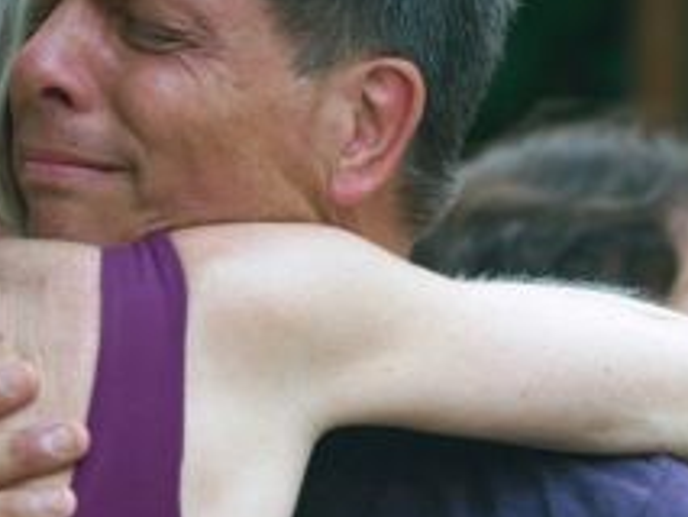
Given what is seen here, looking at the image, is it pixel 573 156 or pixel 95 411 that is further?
pixel 573 156

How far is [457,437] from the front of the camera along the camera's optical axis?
4.66 metres

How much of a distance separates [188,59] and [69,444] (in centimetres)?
39

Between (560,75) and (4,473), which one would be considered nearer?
(4,473)

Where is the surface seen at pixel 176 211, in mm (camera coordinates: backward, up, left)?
(-4643, 33, 117)

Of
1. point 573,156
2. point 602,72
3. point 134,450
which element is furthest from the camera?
point 602,72

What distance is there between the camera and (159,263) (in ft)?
14.6

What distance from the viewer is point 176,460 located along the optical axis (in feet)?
14.2

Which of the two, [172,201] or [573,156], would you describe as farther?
[573,156]

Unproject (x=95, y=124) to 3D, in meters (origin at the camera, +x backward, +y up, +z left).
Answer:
(-4.62, 0.09, 0.17)

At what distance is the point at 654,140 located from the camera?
6.82m

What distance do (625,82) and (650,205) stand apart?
475 centimetres

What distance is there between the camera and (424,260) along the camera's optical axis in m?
6.42

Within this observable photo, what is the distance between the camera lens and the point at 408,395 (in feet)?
14.7

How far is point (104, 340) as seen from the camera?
437 centimetres

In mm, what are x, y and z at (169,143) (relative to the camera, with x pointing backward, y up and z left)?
(-4620, 79, 121)

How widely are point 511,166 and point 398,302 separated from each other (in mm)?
2075

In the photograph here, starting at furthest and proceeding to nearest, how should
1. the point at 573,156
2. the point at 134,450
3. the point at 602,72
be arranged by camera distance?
the point at 602,72 → the point at 573,156 → the point at 134,450

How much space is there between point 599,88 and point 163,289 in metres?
6.96

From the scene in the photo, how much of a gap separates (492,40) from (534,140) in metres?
1.91

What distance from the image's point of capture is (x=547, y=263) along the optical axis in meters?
6.25

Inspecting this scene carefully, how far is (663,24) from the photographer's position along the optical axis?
1100cm

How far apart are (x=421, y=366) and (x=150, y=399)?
24 cm
